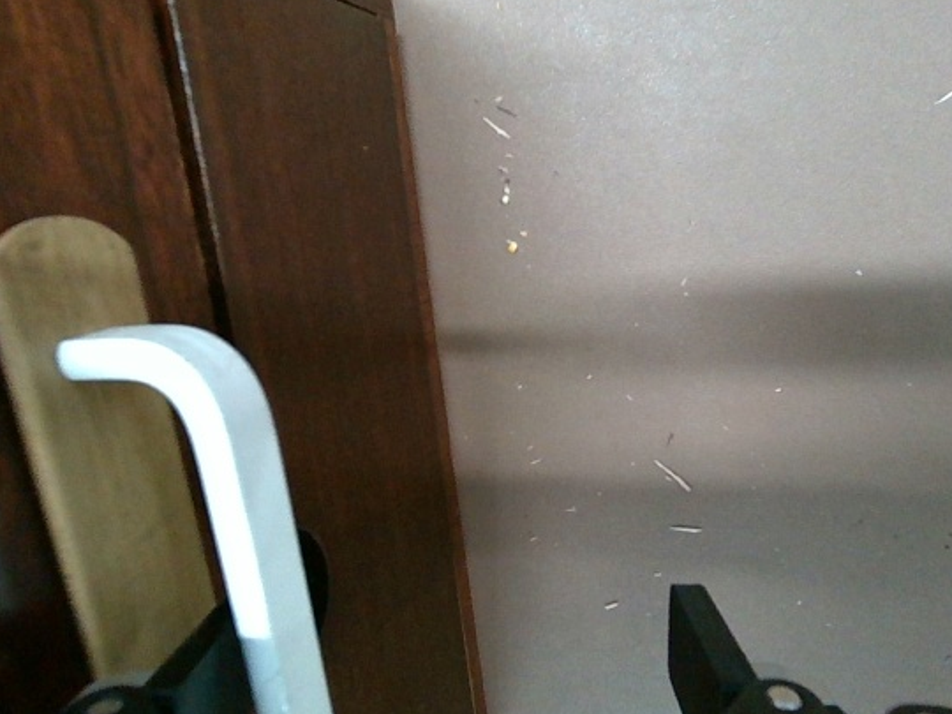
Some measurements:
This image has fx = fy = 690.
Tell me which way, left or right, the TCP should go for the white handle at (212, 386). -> Left!
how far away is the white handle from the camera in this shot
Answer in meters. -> The white handle sits about 0.11 m away.
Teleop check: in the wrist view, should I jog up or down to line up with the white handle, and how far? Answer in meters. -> 0.06 m up relative to the gripper axis.
